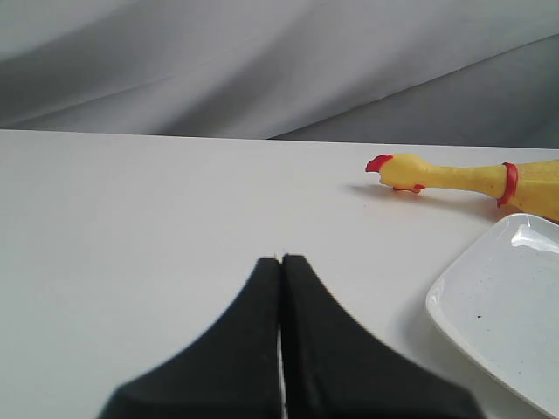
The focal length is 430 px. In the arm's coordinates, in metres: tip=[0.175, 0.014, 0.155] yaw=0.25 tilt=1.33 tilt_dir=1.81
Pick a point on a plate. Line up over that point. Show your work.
Plate: pixel (493, 301)
Spot straight below the gripper: below the image
Offset right in the image ≈ 0.198 m
Offset up in the image ≈ 0.178 m
Image right, in the arm's axes = (cos(yaw), sin(yaw)) = (cos(0.25), sin(0.25)) = (0.969, 0.247)
Image up, in the arm's axes = (-sin(yaw), cos(yaw)) = (-0.247, 0.969)
Move = offset right × image right + offset up × image up = 0.198 × (0.969, 0.247) + 0.178 × (-0.247, 0.969) = (0.148, 0.221) m
New position = tip + move = (0.175, 0.014) + (0.148, 0.221) = (0.323, 0.235) m
Length of the move = √(0.148² + 0.221²) = 0.266 m
Lined up before moving (within 0.02 m)? 0.266 ≥ 0.02, so no
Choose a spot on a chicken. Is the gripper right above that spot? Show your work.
Chicken: pixel (527, 187)
Spot straight below the gripper: below the image
Offset right in the image ≈ 0.280 m
Offset up in the image ≈ 0.313 m
Image right, in the arm's axes = (cos(yaw), sin(yaw)) = (cos(0.25), sin(0.25)) = (0.969, 0.247)
Image up, in the arm's axes = (-sin(yaw), cos(yaw)) = (-0.247, 0.969)
Move = offset right × image right + offset up × image up = 0.280 × (0.969, 0.247) + 0.313 × (-0.247, 0.969) = (0.194, 0.372) m
New position = tip + move = (0.175, 0.014) + (0.194, 0.372) = (0.369, 0.386) m
Length of the move = √(0.194² + 0.372²) = 0.420 m
Lined up (within 0.02 m)? 0.420 ≥ 0.02, so no
